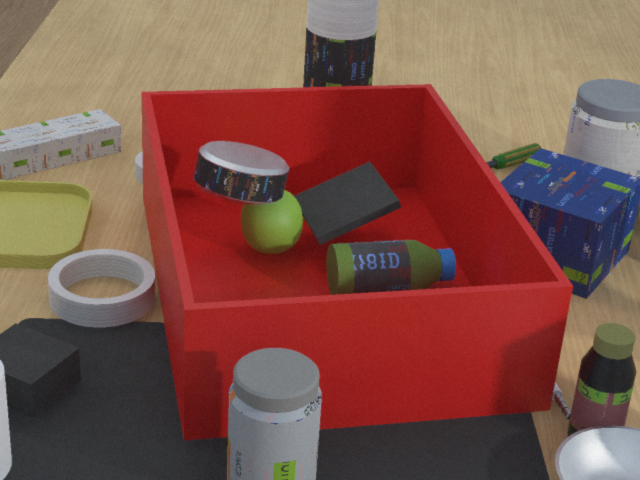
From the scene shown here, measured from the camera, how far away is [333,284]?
114.1 cm

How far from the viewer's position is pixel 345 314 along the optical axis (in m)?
0.936

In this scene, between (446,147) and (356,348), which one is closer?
(356,348)

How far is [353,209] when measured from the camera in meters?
1.186

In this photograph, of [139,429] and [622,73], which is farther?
[622,73]

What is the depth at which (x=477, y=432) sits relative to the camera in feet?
3.263

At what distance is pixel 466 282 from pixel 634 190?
0.188m

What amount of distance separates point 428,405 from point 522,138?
0.577 metres

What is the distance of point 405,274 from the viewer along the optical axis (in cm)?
113.2

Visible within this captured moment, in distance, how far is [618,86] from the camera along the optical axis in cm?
128.4

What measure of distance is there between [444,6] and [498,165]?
21.95 inches

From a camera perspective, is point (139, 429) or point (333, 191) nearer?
point (139, 429)

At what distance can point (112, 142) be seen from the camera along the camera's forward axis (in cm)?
138.5

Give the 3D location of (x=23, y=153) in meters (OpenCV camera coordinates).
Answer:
(-0.314, -0.092, 1.323)

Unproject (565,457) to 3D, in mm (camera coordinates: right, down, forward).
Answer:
(184, 163, 939)

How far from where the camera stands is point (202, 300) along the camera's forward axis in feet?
3.720

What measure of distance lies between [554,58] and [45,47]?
2.269ft
